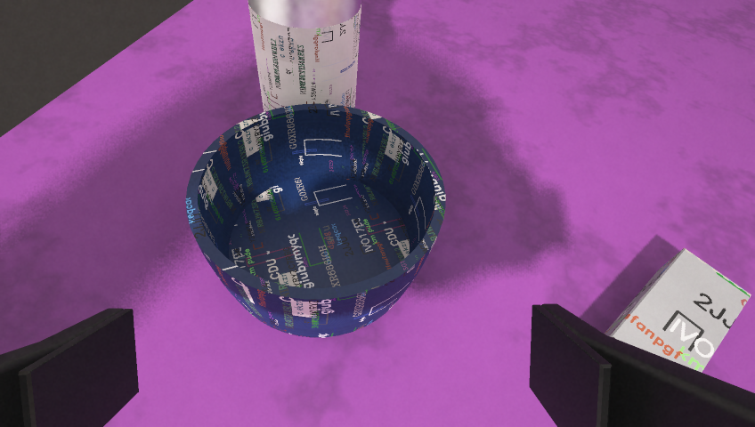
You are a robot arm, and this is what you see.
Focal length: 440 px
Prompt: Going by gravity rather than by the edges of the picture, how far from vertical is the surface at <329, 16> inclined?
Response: 0°

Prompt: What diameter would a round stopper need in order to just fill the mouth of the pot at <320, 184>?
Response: 10.9 cm

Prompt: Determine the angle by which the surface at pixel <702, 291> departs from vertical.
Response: 90°

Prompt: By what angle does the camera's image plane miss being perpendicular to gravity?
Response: 38°

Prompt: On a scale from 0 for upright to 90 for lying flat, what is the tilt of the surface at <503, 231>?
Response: 90°

